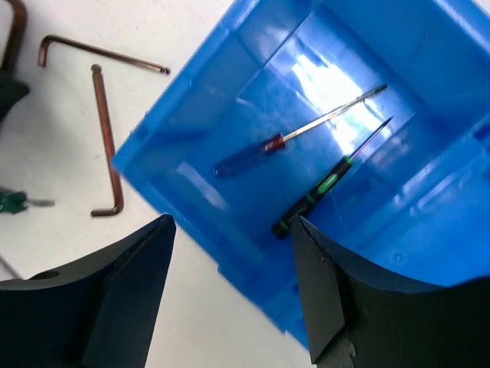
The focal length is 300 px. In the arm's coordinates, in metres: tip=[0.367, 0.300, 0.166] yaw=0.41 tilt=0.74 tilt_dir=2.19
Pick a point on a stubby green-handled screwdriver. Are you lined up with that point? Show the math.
Stubby green-handled screwdriver: at (307, 203)
Going straight down, the gripper lands at: (268, 181)
Error right in the picture ≈ 0.039 m
Error up in the picture ≈ -0.019 m
Picture right, in the arm's axes = (cos(yaw), sin(yaw)) = (cos(0.41), sin(0.41)) = (0.917, 0.399)
Picture up, in the arm's axes = (-sin(yaw), cos(yaw)) = (-0.399, 0.917)
Move = error right * picture right + error up * picture up = 0.039 * (0.917, 0.399) + (-0.019) * (-0.399, 0.917) = (0.043, -0.002) m
New position = tip + move = (0.367, 0.300) + (0.043, -0.002) = (0.410, 0.298) m
Distance to move = sqrt(0.043^2 + (-0.002)^2) = 0.043 m
Lined up (within 0.02 m)? 0.043 >= 0.02, so no
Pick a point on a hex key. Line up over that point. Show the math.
Hex key: at (50, 38)
Going straight down, the gripper lands at: (268, 181)
Error right in the picture ≈ -0.227 m
Error up in the picture ≈ 0.141 m
Picture right, in the arm's axes = (cos(yaw), sin(yaw)) = (cos(0.41), sin(0.41)) = (0.917, 0.399)
Picture up, in the arm's axes = (-sin(yaw), cos(yaw)) = (-0.399, 0.917)
Move = error right * picture right + error up * picture up = -0.227 * (0.917, 0.399) + 0.141 * (-0.399, 0.917) = (-0.264, 0.039) m
New position = tip + move = (0.367, 0.300) + (-0.264, 0.039) = (0.103, 0.339) m
Distance to move = sqrt((-0.264)^2 + 0.039^2) = 0.267 m
Lined up before the move (within 0.02 m)? 0.267 >= 0.02, so no
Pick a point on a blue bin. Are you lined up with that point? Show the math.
Blue bin: at (279, 61)
Going straight down, the gripper lands at: (268, 181)
Error right in the picture ≈ 0.009 m
Error up in the picture ≈ 0.108 m
Picture right, in the arm's axes = (cos(yaw), sin(yaw)) = (cos(0.41), sin(0.41)) = (0.917, 0.399)
Picture up, in the arm's axes = (-sin(yaw), cos(yaw)) = (-0.399, 0.917)
Move = error right * picture right + error up * picture up = 0.009 * (0.917, 0.399) + 0.108 * (-0.399, 0.917) = (-0.035, 0.103) m
New position = tip + move = (0.367, 0.300) + (-0.035, 0.103) = (0.332, 0.403) m
Distance to move = sqrt((-0.035)^2 + 0.103^2) = 0.109 m
Lined up (within 0.02 m)? 0.109 >= 0.02, so no
